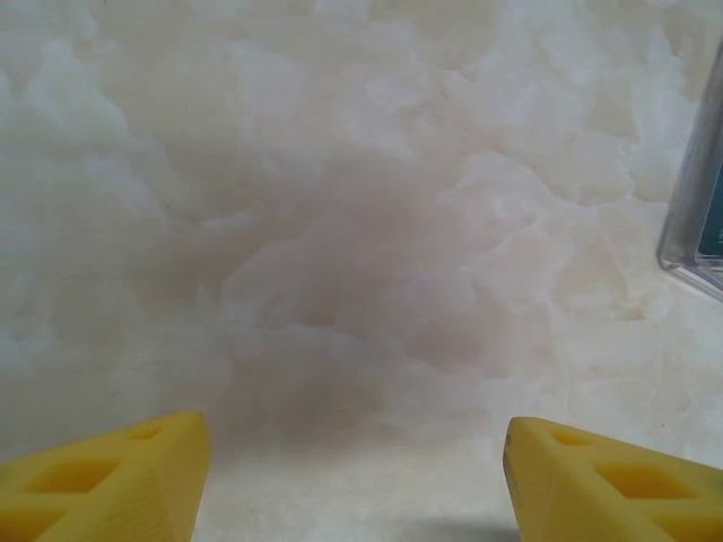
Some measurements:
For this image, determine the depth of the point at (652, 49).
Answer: ~7 in
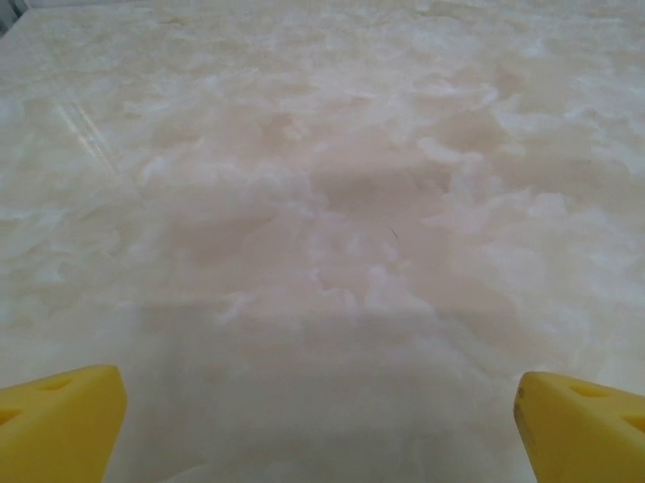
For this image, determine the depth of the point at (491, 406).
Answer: ~5 in
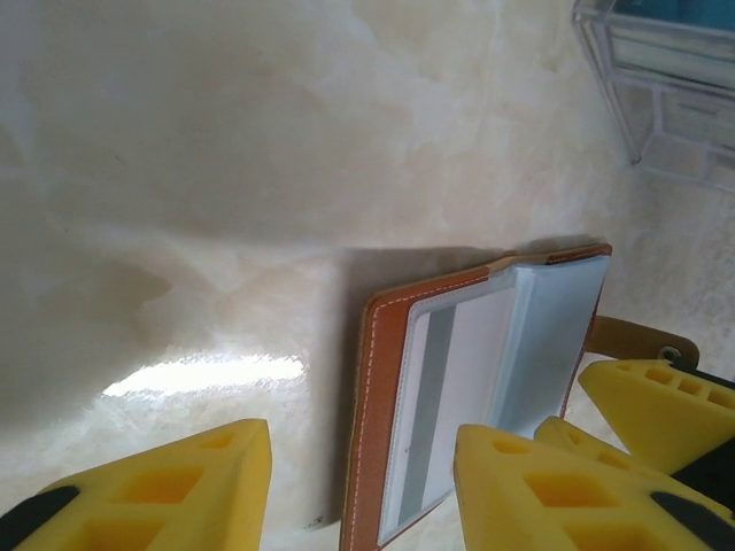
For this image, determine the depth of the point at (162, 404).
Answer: ~4 in
